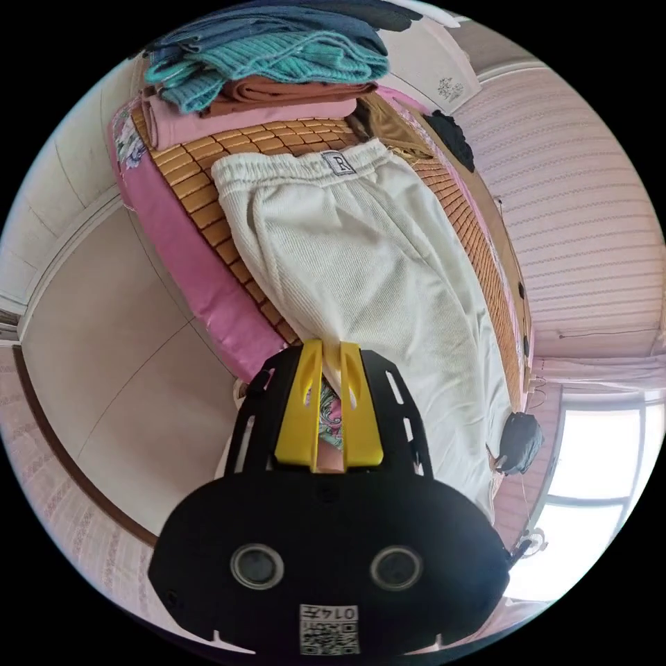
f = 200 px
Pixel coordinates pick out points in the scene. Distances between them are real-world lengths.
Going straight from the spot at pixel (194, 405) to the spot at pixel (449, 322) covers 71 cm.
The depth of the spot at pixel (194, 405) exceeds that of the spot at pixel (334, 189) by 33 cm.
Between the spot at pixel (425, 365) and the spot at pixel (354, 222), the one lying at greater depth is the spot at pixel (425, 365).
